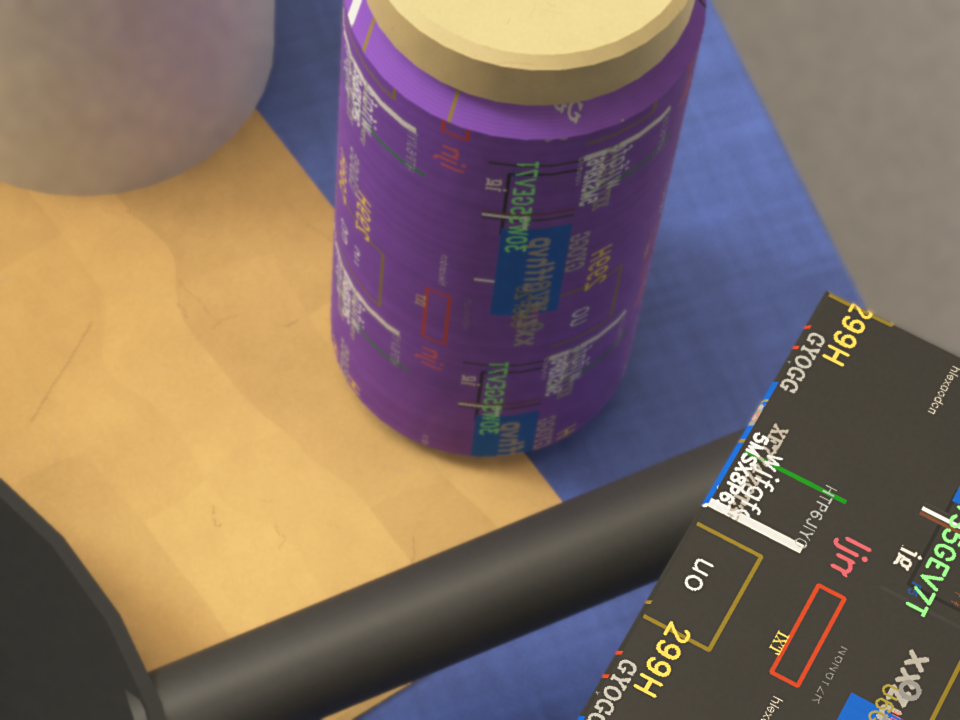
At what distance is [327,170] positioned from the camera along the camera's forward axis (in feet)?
2.192

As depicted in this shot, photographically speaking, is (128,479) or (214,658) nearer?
(214,658)

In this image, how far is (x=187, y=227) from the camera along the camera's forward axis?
656 millimetres

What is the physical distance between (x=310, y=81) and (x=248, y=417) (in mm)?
95

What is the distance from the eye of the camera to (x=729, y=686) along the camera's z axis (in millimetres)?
372

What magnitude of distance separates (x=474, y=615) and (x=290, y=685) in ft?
0.127

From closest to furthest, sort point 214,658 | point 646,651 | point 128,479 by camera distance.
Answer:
point 646,651 → point 214,658 → point 128,479

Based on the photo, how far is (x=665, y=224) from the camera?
0.667m

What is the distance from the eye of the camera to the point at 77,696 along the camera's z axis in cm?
56.4

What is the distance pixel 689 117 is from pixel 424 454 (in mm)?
116

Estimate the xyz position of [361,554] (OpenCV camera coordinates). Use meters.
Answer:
(-0.026, 0.043, 0.616)

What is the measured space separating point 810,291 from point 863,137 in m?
0.809

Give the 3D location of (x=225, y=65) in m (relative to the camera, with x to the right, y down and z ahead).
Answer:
(-0.059, -0.068, 0.642)

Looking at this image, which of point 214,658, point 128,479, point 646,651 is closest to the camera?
point 646,651

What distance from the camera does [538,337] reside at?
581 mm

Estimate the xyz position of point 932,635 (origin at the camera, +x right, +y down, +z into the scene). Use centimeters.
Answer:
(6.1, 3.7, 37.7)

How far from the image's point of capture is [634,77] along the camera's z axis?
0.515 m

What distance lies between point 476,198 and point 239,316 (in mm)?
125

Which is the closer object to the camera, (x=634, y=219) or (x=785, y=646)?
(x=785, y=646)

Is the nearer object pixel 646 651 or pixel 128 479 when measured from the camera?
pixel 646 651

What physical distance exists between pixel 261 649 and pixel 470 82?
123 mm

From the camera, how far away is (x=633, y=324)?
2.016 ft

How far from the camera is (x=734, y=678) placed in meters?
0.372
